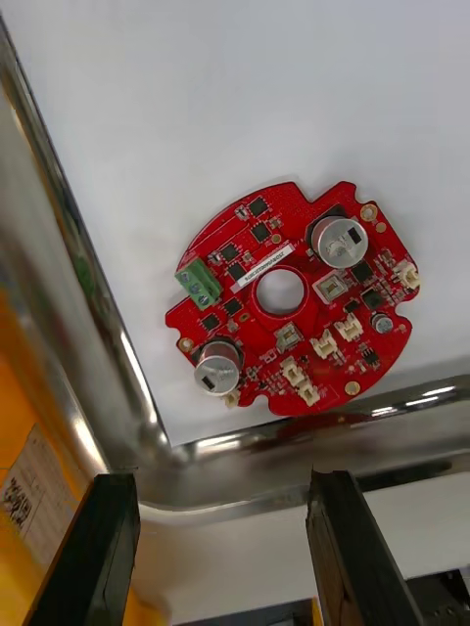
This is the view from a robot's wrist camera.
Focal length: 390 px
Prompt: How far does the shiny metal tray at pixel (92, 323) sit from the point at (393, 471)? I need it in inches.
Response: 5.3

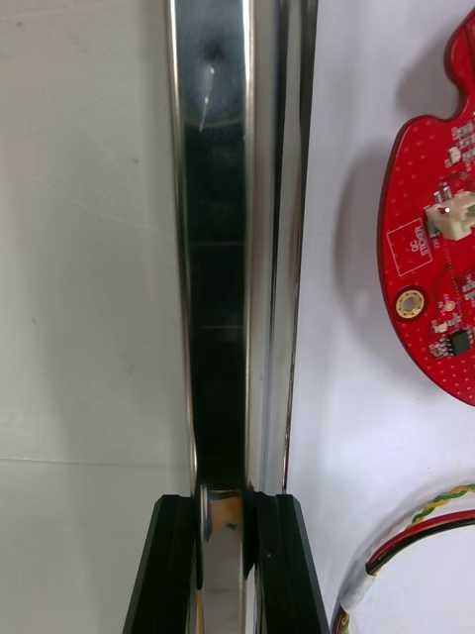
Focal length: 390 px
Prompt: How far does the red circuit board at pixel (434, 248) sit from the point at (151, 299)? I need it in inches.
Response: 2.5

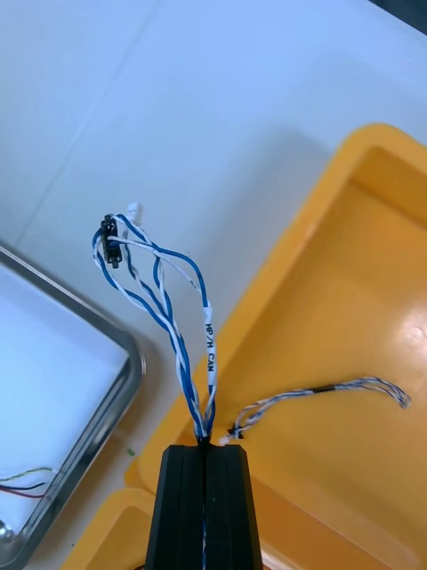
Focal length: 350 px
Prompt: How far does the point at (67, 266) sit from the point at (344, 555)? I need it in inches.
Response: 13.7

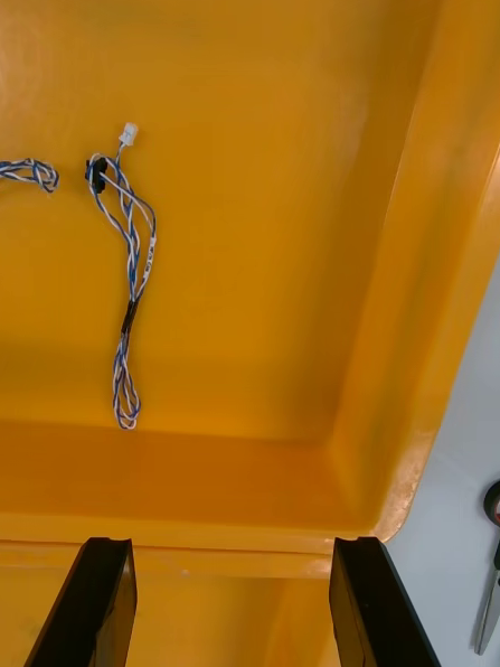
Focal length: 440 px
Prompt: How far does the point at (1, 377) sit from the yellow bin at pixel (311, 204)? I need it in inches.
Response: 7.3

